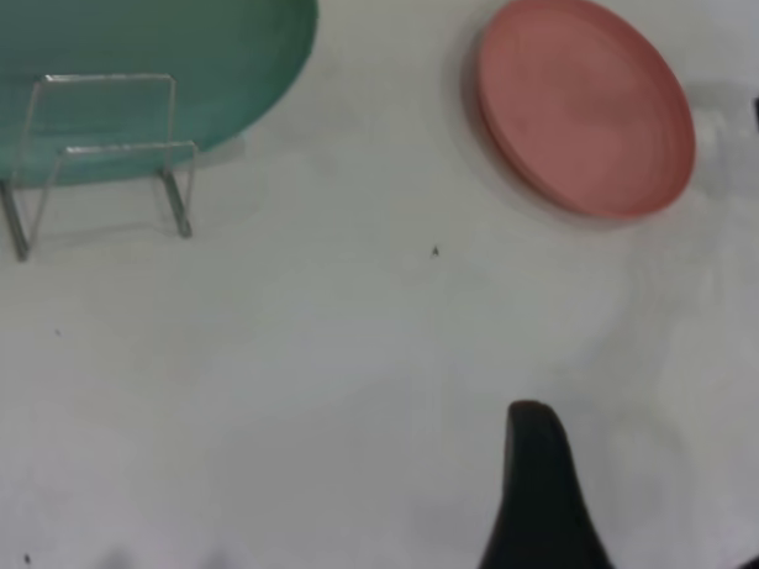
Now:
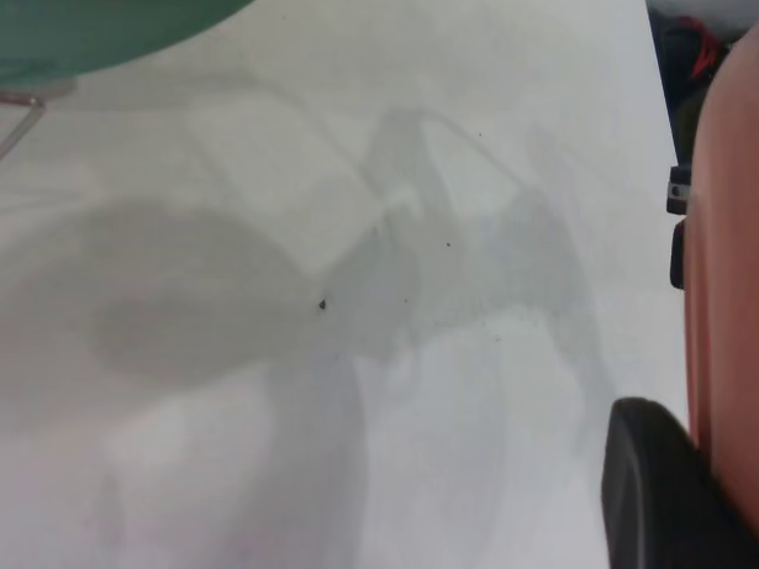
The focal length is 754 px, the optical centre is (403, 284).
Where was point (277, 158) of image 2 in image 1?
[389, 171]
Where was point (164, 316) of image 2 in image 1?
[328, 281]
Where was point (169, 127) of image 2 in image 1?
[312, 167]
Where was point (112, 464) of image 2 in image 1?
[310, 369]
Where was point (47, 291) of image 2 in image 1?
[255, 274]
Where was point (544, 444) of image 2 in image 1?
[675, 352]
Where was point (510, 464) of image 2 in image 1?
[638, 368]
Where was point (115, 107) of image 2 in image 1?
[277, 163]
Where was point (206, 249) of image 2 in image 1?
[348, 237]
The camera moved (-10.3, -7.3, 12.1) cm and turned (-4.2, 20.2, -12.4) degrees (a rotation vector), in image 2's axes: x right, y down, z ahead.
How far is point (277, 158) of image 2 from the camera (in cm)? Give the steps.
Same point in image 1: (389, 171)
Lens distortion: small
Corrected for the turn = (389, 171) rotated by (4.2, -20.2, 12.4) degrees = (144, 73)
Shift in x = 144 - 277 = -133 px
Pixels from centre = 144 - 403 = -259 px
Depth = (focal length * move right - pixels from centre * move ahead) / shift = (754 * (-10.3) - (-259) * 12.1) / (-133) = (-7766.2 - (-3133.9)) / (-133) = -4632.3 / (-133) = 34.8 cm
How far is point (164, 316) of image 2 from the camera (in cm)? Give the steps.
Same point in image 1: (328, 281)
Lens distortion: small
Corrected for the turn = (328, 281) rotated by (4.2, -20.2, 12.4) degrees = (48, 173)
Shift in y = 173 - 316 = -143 px
Pixels from centre = 173 - 284 = -111 px
Depth = (focal length * move down - pixels from centre * move ahead) / shift = (754 * (-7.3) - (-111) * 12.1) / (-143) = (-5504.2 - (-1343.1)) / (-143) = -4161.1 / (-143) = 29.1 cm
